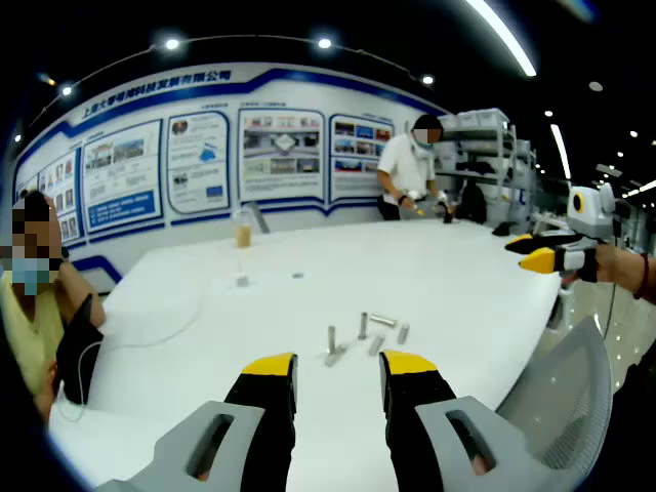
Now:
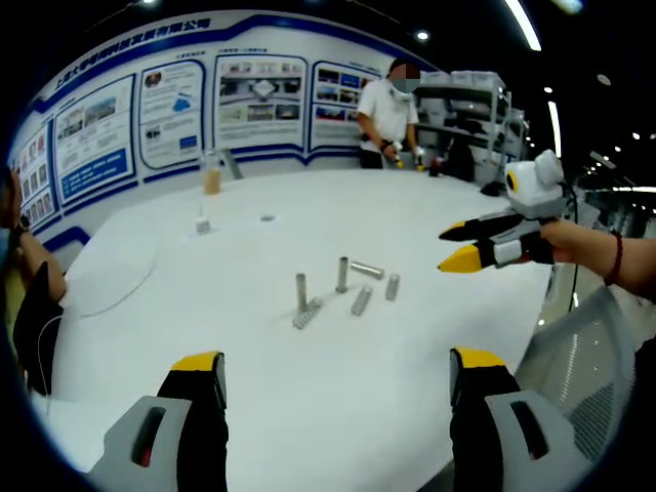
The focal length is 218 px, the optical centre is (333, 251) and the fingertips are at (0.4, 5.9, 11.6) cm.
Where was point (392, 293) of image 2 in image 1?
[402, 338]
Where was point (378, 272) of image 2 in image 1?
[392, 322]
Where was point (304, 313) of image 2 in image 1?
[333, 355]
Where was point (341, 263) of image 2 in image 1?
[362, 317]
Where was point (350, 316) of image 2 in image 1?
[368, 357]
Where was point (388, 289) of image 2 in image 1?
[400, 335]
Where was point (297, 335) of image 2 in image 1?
[328, 372]
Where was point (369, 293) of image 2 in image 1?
[383, 339]
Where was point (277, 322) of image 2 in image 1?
[311, 361]
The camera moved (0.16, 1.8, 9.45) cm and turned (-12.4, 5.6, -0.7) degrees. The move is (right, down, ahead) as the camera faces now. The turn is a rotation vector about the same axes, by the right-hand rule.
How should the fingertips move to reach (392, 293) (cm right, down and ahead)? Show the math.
Match in image 1: (402, 338)
Lens distortion: too large to triangulate
Estimated depth ~ 32.0 cm
Right of the camera ~ 8.9 cm
Down from the camera ~ 6.4 cm
From the fingertips = (right, down, depth) - fingertips = (8.9, 6.4, 32.0) - (0.4, 5.9, 11.6) = (8.5, 0.5, 20.4) cm
Between the fingers? no
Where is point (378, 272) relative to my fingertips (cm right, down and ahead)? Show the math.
Match in image 1: (392, 322)
Lens distortion: too large to triangulate
Estimated depth ~ 36.3 cm
Right of the camera ~ 7.7 cm
Down from the camera ~ 3.5 cm
From the fingertips = (right, down, depth) - fingertips = (7.7, 3.5, 36.3) - (0.4, 5.9, 11.6) = (7.3, -2.4, 24.7) cm
Between the fingers? no
